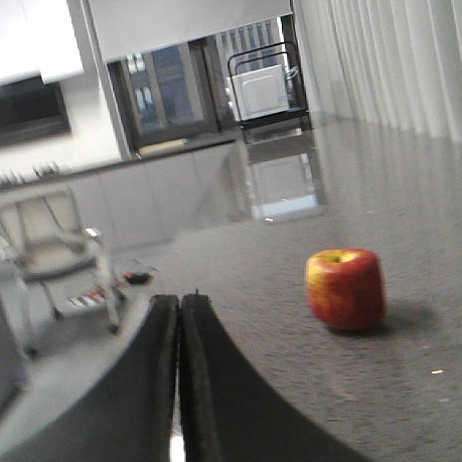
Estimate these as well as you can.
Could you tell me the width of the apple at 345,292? About 6.2 centimetres.
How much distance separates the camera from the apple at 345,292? About 41.3 centimetres.
